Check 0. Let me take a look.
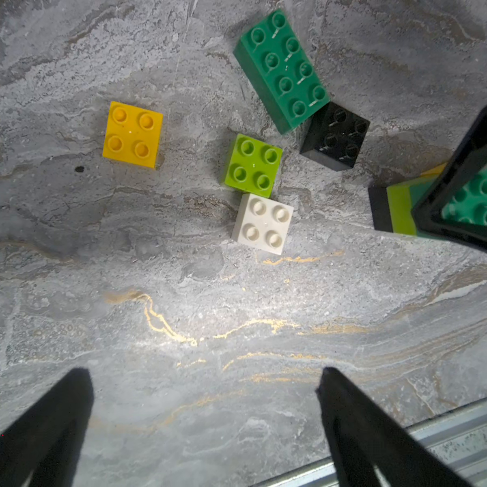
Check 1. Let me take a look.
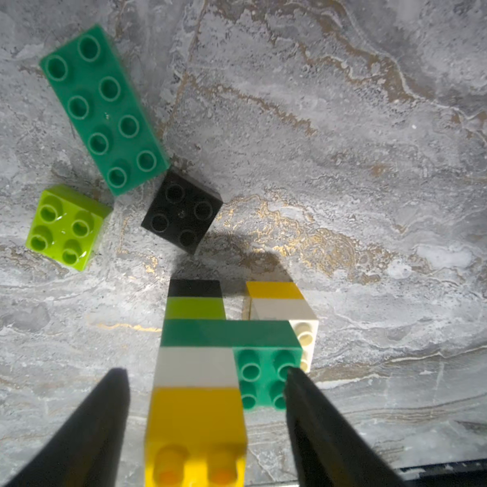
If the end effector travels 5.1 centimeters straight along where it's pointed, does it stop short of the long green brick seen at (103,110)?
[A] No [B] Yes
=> [B]
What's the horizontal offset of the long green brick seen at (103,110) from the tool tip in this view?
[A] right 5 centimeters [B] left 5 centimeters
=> [B]
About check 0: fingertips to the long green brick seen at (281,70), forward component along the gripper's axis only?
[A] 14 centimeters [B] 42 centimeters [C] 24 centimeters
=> [A]
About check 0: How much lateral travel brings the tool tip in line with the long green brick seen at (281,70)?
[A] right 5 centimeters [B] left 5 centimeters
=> [A]
